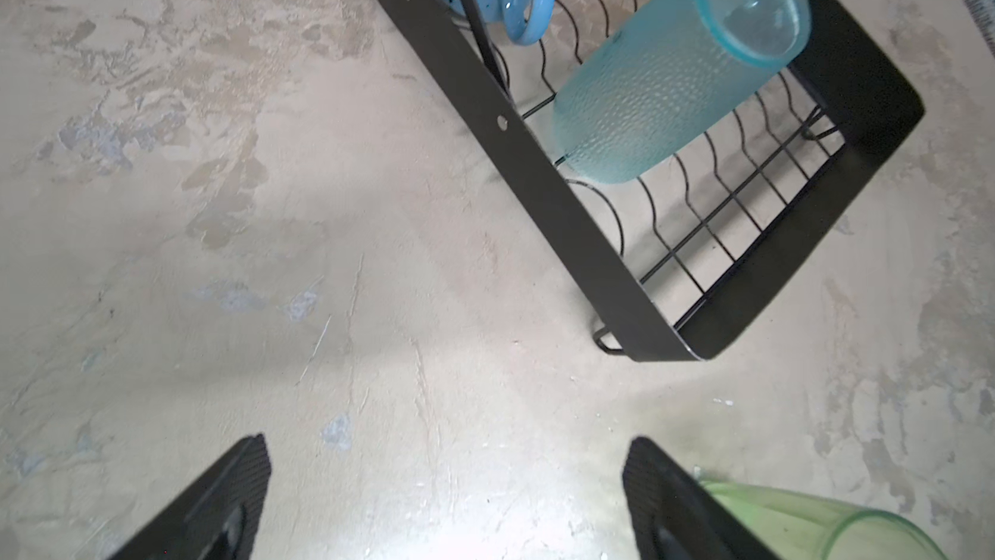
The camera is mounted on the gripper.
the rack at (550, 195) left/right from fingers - 6 centimetres to the right
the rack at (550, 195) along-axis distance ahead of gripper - 14 centimetres
